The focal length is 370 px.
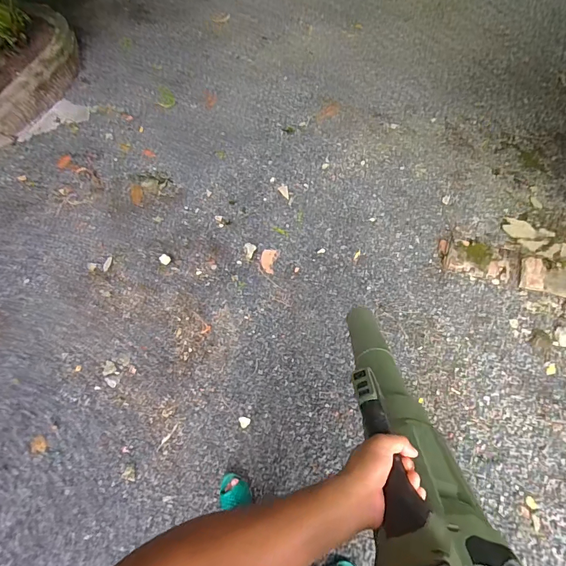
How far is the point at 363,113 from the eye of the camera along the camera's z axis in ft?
7.532

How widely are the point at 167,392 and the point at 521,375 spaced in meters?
1.378

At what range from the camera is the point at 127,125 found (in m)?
2.343

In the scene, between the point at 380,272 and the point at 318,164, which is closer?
the point at 380,272

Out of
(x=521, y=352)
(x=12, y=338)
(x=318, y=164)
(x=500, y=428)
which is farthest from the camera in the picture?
(x=318, y=164)

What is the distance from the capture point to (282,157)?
212.0cm

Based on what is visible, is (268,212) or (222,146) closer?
(268,212)

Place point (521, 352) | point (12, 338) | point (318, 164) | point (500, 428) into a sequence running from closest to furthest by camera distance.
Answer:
point (500, 428)
point (521, 352)
point (12, 338)
point (318, 164)

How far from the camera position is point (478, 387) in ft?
4.617

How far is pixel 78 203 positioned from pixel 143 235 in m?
0.453

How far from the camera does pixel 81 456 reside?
53.78 inches

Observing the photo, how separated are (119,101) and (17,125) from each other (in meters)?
0.624

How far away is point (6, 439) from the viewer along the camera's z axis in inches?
55.28

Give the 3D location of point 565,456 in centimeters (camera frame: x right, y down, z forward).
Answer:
(96.6, 59.1, 125.8)

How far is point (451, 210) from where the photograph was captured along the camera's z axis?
185.8 centimetres

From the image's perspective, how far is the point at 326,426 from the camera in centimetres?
136.4

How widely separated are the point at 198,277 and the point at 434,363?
109.3 cm

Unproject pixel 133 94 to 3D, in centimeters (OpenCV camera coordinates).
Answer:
(-100.0, -126.2, 246.4)

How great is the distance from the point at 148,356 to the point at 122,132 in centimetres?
152.8

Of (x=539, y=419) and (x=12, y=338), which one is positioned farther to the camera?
(x=12, y=338)

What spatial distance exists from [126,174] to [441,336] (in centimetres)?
186.5

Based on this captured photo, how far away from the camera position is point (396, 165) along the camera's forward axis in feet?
6.647

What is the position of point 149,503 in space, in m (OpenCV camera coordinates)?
(-0.466, 0.767, 1.281)
